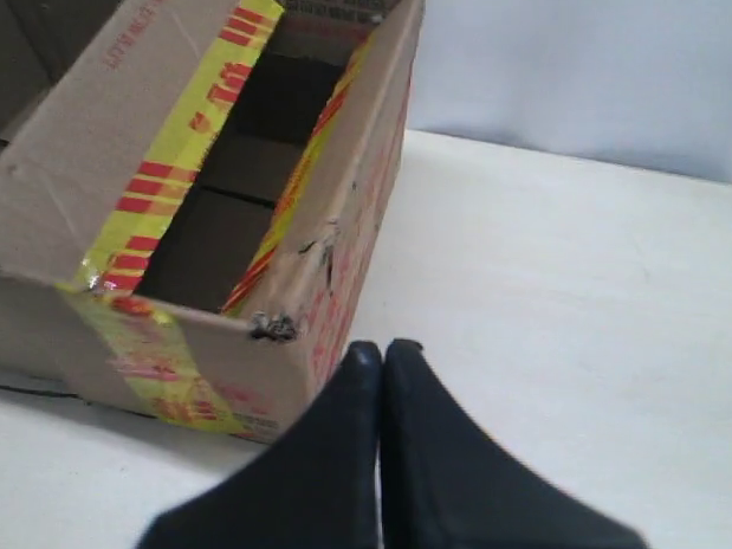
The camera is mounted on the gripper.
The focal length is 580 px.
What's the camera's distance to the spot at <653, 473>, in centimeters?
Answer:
around 44.6 cm
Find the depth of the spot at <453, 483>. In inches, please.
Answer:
around 2.6 in
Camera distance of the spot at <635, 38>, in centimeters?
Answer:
around 51.5 cm
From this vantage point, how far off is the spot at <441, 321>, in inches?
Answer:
around 20.2 in
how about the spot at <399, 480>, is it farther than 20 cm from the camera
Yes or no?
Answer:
no
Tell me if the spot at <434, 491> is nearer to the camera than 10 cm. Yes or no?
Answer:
yes
